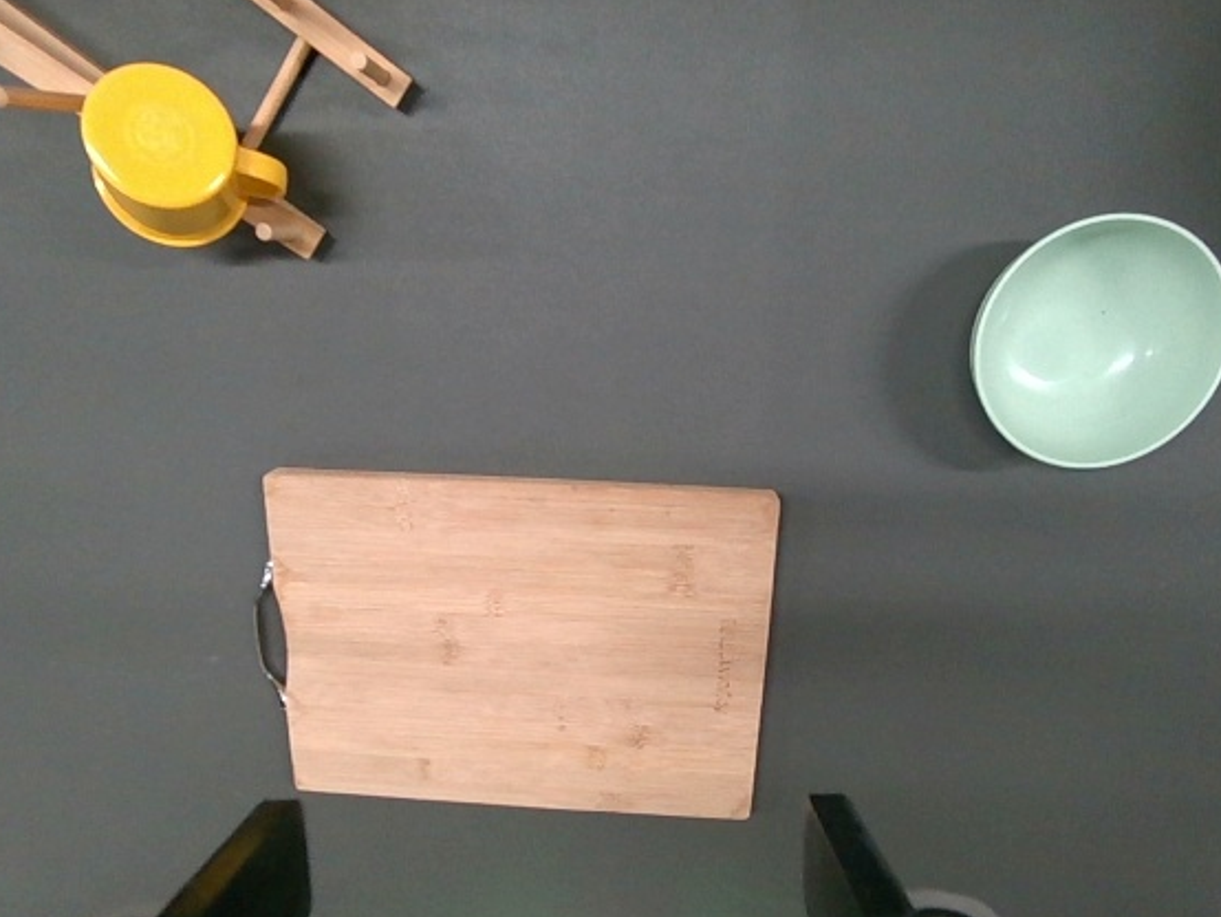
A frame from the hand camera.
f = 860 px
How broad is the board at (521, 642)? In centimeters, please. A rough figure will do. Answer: Maybe 33 cm.
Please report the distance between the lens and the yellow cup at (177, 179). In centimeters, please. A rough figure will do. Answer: Maybe 41 cm.
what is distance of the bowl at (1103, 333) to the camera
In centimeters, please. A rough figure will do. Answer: Close to 49 cm.
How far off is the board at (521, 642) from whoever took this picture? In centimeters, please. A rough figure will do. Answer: The depth is 57 cm.
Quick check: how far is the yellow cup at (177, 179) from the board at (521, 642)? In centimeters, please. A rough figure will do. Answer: Roughly 33 cm.
